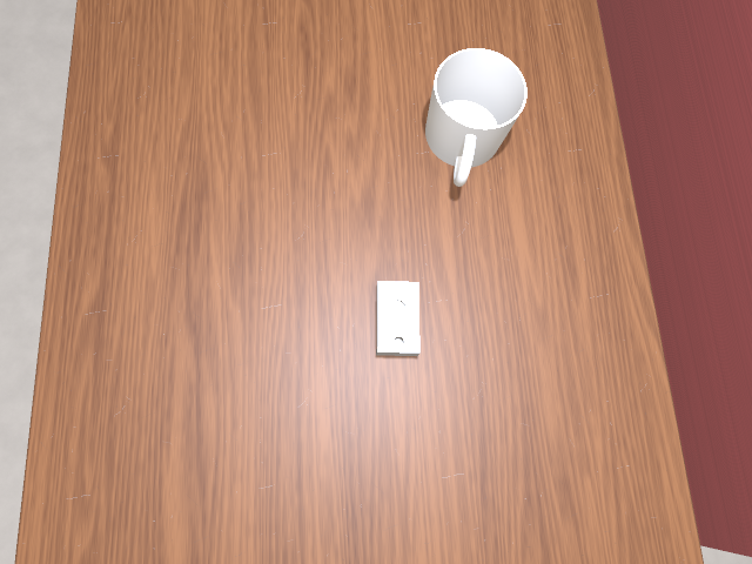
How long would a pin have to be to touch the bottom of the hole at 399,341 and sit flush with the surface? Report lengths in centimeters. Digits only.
0.8
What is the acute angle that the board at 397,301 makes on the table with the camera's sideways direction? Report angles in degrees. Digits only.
90
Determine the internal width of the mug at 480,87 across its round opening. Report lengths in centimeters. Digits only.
7.8
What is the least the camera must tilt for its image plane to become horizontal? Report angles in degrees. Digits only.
17
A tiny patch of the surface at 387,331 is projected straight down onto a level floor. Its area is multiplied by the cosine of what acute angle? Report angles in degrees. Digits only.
0
